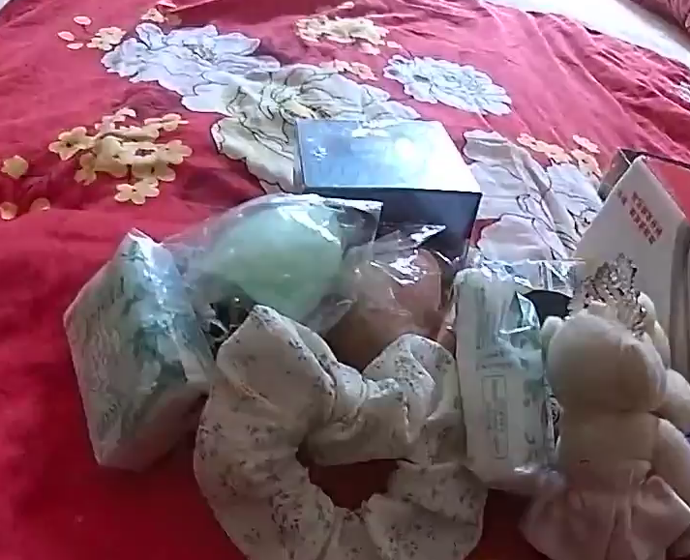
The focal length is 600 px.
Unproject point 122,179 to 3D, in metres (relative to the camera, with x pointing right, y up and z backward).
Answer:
(-0.125, 0.063, -0.325)

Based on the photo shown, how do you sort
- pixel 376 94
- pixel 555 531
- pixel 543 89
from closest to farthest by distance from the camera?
pixel 555 531 < pixel 376 94 < pixel 543 89

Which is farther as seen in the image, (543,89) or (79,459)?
(543,89)

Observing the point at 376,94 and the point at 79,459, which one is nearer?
the point at 79,459

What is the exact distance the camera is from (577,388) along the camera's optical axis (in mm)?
183

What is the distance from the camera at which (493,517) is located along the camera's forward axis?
20.2cm

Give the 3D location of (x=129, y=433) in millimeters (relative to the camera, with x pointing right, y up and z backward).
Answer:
(-73, -49, -186)

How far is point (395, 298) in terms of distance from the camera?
0.208 m

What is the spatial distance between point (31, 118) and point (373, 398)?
0.320m

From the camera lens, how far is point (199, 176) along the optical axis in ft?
1.092

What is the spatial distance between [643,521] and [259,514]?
12.5 centimetres

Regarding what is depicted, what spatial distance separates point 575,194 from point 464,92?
146mm

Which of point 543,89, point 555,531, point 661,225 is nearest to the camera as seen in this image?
point 555,531

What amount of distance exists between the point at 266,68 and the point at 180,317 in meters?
0.322

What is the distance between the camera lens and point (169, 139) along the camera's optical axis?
1.163ft

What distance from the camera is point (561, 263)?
28.3 cm

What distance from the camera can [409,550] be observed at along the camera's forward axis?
7.13 inches

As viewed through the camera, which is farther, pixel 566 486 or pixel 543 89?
pixel 543 89

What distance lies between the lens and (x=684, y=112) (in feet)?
1.755

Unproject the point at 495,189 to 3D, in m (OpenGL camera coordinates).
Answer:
(0.092, 0.059, -0.361)

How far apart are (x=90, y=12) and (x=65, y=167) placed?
0.277 m

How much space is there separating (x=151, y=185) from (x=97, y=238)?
0.191 ft

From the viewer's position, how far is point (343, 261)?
209 millimetres
